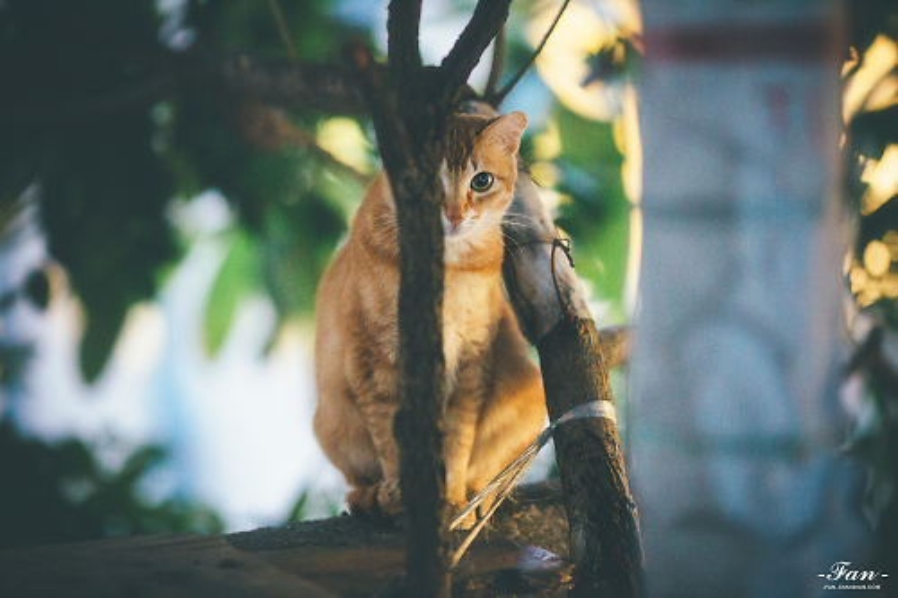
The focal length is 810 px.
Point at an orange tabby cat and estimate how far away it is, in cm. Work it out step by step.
Location: (469, 331)
Endpoints: (390, 514), (473, 119)
Size in pixels = √((473 - 390)² + (514 - 119)²) = 404 px
Real size ≈ 39.4 cm
Depth = focal length × real size / size in pixels = 810 × 39.4 / 404 = 79.0 cm
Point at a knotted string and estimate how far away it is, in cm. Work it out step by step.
Location: (519, 471)
Endpoints: (453, 555), (607, 401)
Size in pixels = √((607 - 453)² + (555 - 401)²) = 218 px
Real size ≈ 16.6 cm
Depth = focal length × real size / size in pixels = 810 × 16.6 / 218 = 61.7 cm
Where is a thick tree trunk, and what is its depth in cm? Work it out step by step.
Location: (591, 466)
Endpoints: (566, 318), (613, 595)
Size in pixels = √((613 - 566)² + (595 - 318)²) = 281 px
Real size ≈ 22.0 cm
Depth = focal length × real size / size in pixels = 810 × 22.0 / 281 = 63.4 cm
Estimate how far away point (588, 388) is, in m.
0.681
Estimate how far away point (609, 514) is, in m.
0.613
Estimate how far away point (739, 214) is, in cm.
43.9
